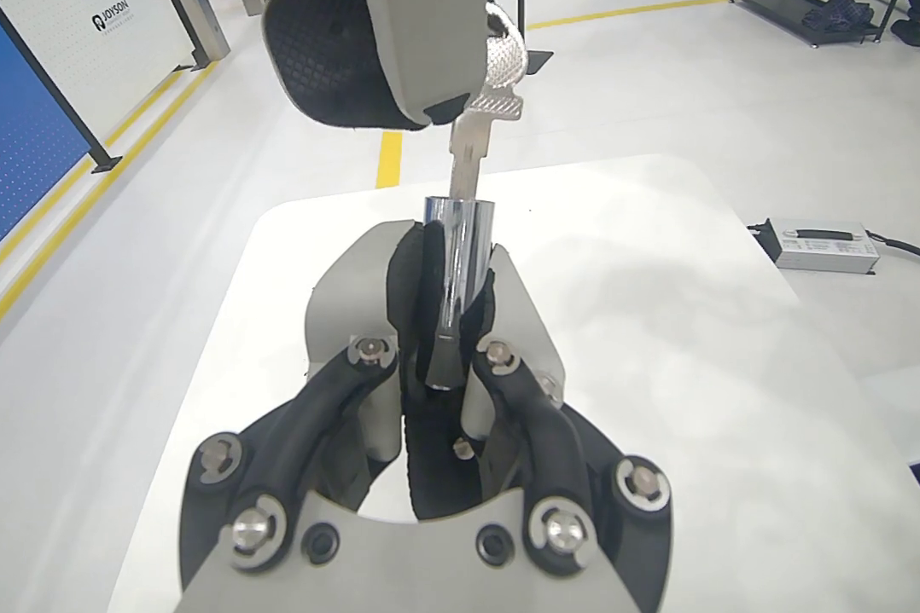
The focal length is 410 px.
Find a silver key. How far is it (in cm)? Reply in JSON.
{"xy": [506, 54], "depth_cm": 10.1}
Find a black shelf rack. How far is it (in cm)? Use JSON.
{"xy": [783, 4], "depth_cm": 227.6}
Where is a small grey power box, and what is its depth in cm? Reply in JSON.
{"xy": [790, 241], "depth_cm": 103.8}
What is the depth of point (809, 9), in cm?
217.0
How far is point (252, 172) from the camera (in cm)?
199.5
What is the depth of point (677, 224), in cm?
44.7
